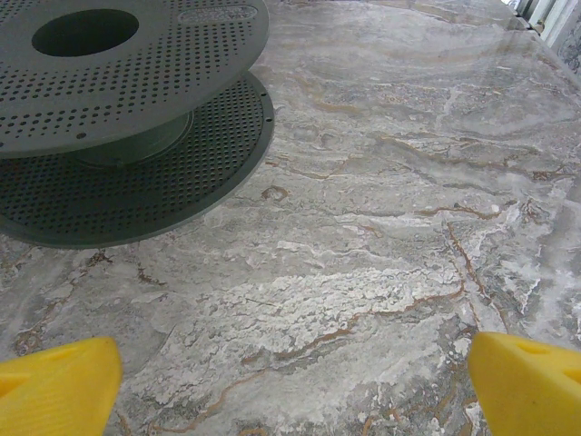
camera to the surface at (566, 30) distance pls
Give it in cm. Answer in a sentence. The estimated depth of the surface at (566, 30) from the camera is 37.5 centimetres.
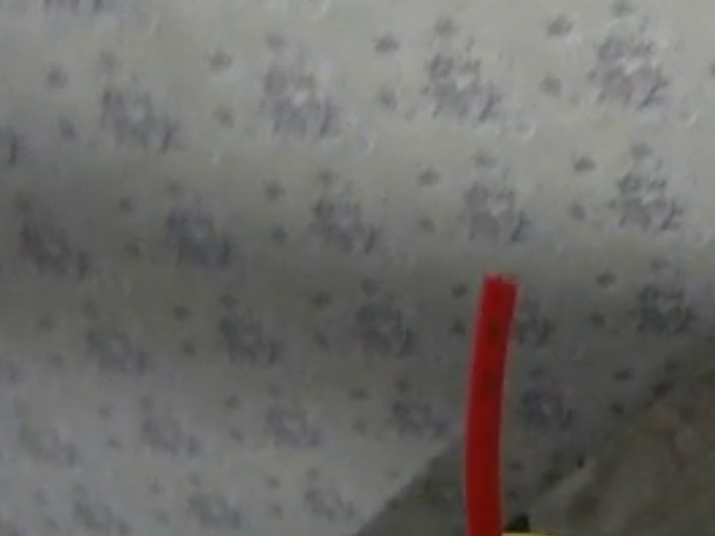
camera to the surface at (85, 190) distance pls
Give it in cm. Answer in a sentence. The estimated depth of the surface at (85, 190) from the camera is 61.4 centimetres.
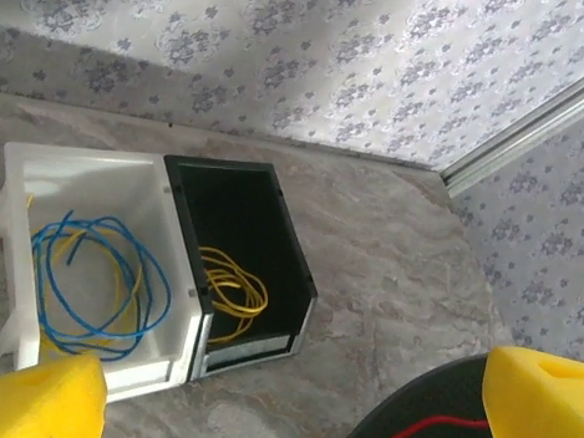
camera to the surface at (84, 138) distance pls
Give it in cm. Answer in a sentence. The estimated depth of the surface at (84, 138) from the camera is 46.5 centimetres.
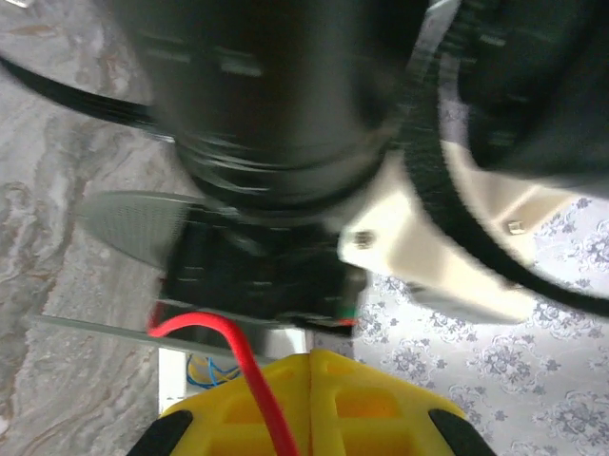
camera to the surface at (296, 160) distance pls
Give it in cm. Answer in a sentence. The estimated depth of the surface at (296, 160) from the camera is 6.7 centimetres.
